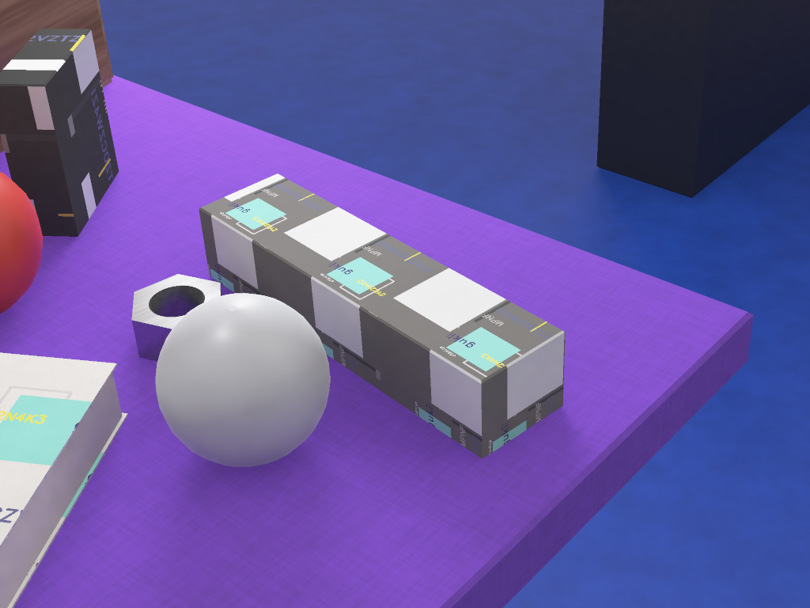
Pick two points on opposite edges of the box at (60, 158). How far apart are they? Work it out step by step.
True size ≈ 10.6 cm
Edges: (36, 33), (75, 236)
Size in pixels = √((75 − 36)² + (236 − 33)²) = 207 px
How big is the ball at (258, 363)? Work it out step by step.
True size ≈ 6.4 cm
Edges: (181, 441), (304, 318)
Size in pixels = √((304 − 181)² + (441 − 318)²) = 174 px
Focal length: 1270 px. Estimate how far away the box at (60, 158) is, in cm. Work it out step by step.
Distance = focal length × true size ÷ size in pixels = 1270 × 10.6 ÷ 207 = 65.0 cm
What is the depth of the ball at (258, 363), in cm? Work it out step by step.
Distance = focal length × true size ÷ size in pixels = 1270 × 6.4 ÷ 174 = 46.7 cm
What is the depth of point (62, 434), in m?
0.479
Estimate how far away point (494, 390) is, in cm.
48.2
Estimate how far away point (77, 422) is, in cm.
48.4
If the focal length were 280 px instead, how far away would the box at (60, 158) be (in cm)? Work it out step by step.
Distance = focal length × true size ÷ size in pixels = 280 × 10.6 ÷ 207 = 14.3 cm
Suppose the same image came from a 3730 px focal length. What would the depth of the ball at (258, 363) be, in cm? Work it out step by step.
Distance = focal length × true size ÷ size in pixels = 3730 × 6.4 ÷ 174 = 137.2 cm
